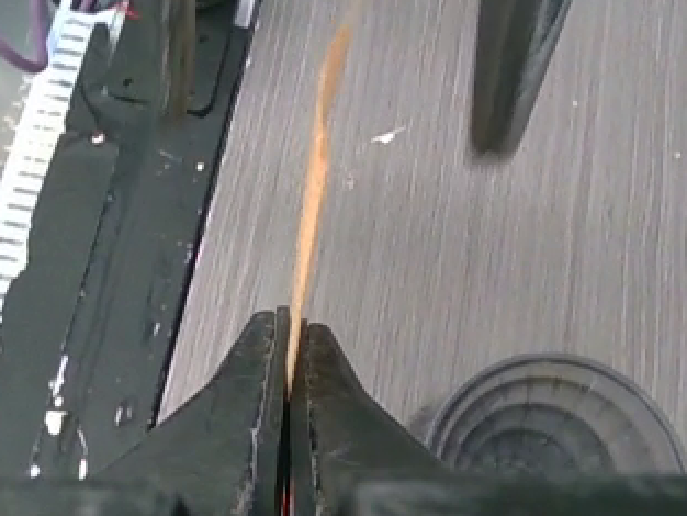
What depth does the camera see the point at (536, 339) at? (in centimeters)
about 52.2cm

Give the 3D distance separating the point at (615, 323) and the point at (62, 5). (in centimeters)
about 41.1cm

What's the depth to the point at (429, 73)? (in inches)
about 22.3in

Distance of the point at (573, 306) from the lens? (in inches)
about 20.8in

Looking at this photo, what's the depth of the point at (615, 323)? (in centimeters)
about 52.8cm

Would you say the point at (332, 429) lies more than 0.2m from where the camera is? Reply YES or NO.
NO

